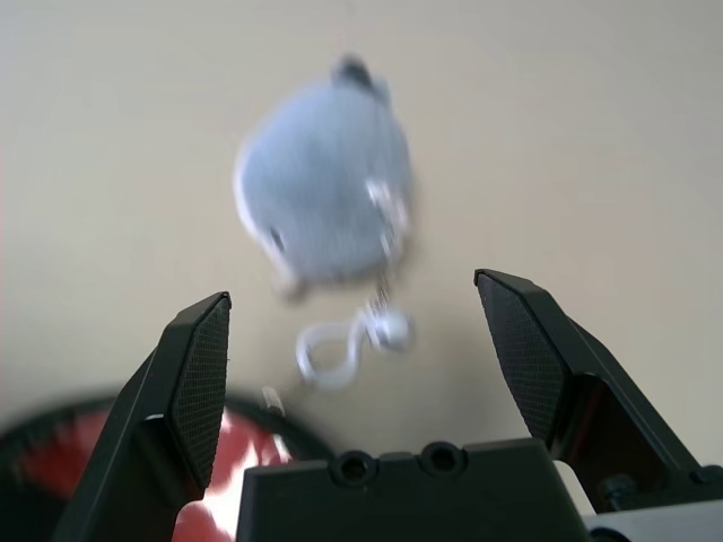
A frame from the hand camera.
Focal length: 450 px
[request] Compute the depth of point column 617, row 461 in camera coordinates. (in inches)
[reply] Approx. 3.0 in.
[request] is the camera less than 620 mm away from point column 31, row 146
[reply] Yes.
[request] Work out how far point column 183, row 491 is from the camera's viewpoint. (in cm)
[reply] Approx. 8.9 cm.
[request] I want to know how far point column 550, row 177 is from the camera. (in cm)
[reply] Approx. 26.9 cm.
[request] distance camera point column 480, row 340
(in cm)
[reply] Approx. 22.5 cm.
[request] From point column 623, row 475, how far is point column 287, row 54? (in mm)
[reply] Approx. 296 mm.
